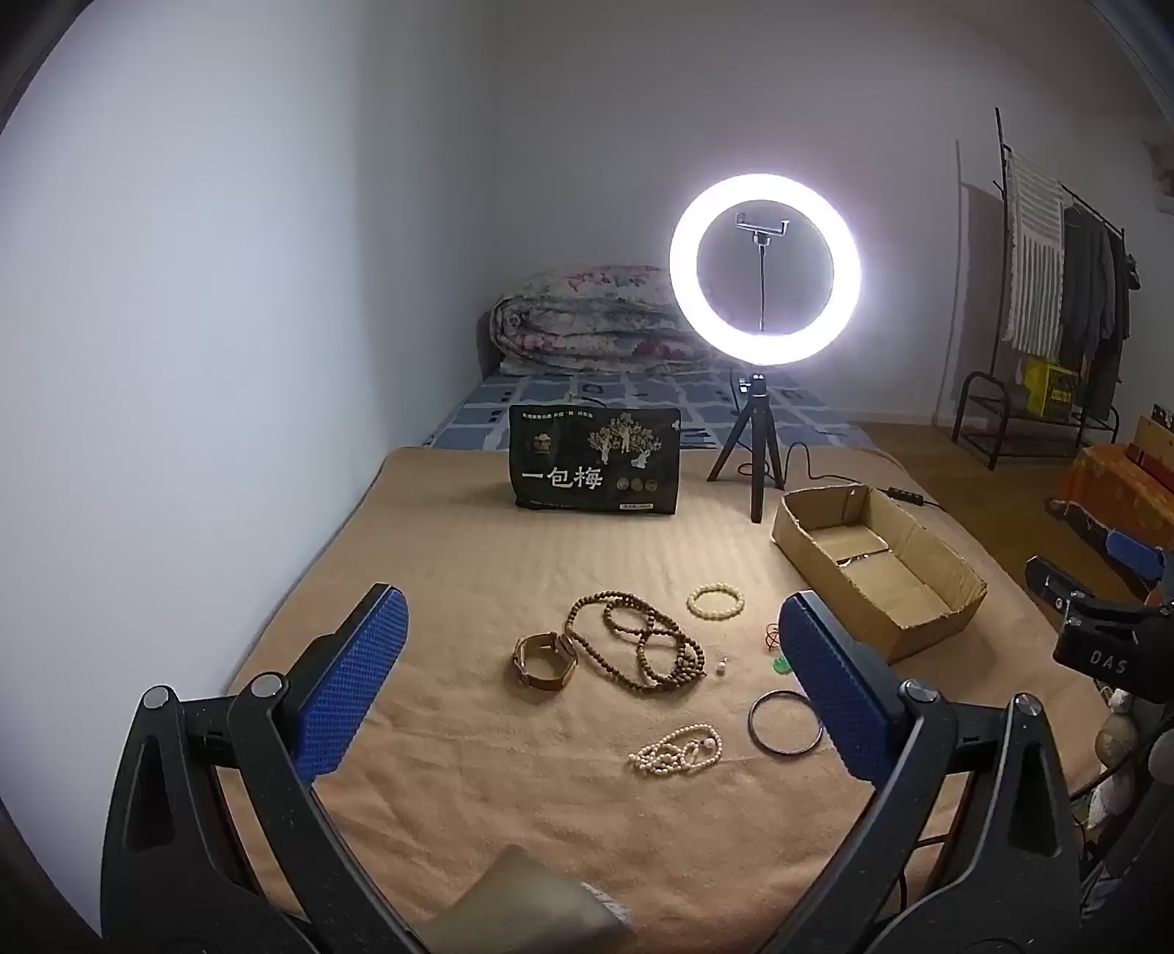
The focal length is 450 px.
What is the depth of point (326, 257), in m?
0.518
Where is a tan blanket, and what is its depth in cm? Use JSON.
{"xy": [456, 558], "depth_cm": 53.5}
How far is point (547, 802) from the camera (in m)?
0.264
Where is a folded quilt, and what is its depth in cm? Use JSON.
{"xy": [588, 316], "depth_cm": 130.4}
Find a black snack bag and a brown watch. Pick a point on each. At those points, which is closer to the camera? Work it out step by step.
Black snack bag: at (595, 459), depth ≈ 61.9 cm
Brown watch: at (544, 661), depth ≈ 39.3 cm
Depths: 39.3 < 61.9
Closer: brown watch
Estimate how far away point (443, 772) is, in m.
0.280
